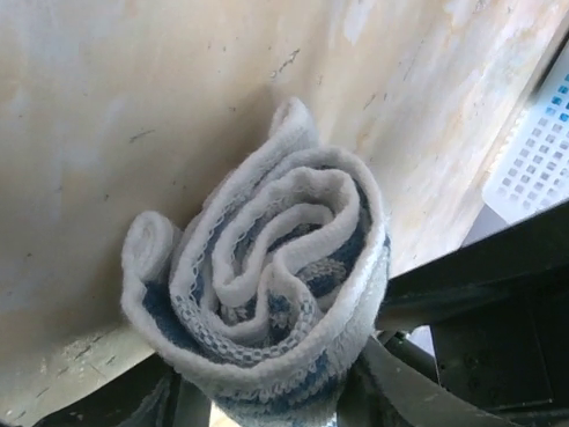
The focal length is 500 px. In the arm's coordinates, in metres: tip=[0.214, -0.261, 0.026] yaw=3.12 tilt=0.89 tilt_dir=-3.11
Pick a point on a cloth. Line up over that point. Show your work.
Cloth: at (255, 288)
Going straight down, the gripper lands at: (218, 288)
Offset right in the image ~ -0.018 m (measured parallel to the ground, though from here the point appears right of the landing spot)
Offset up in the image ~ 0.041 m
Image right, in the arm's axes = (cos(yaw), sin(yaw)) = (cos(3.12), sin(3.12)) = (-1.000, 0.022)
Image up, in the arm's axes = (-sin(yaw), cos(yaw)) = (-0.022, -1.000)
Move = offset right * image right + offset up * image up = -0.018 * (-1.000, 0.022) + 0.041 * (-0.022, -1.000) = (0.017, -0.041) m
Target = tip + move = (0.214, -0.261) + (0.017, -0.041) = (0.231, -0.302) m
Length of the move = sqrt(0.017**2 + (-0.041)**2) = 0.044 m
Lined up already (within 0.02 m)? 0.044 >= 0.02, so no
